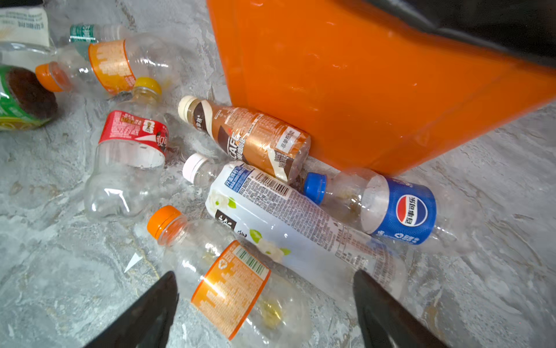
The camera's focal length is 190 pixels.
Question: If only the left half of the picture were kept, would the blue-labelled bottle near <387, 207> be cropped out?
Answer: yes

Question: Pulling the blue-labelled bottle near <387, 207> toward the side edge of the photo it's closest to: left or right?
Answer: right

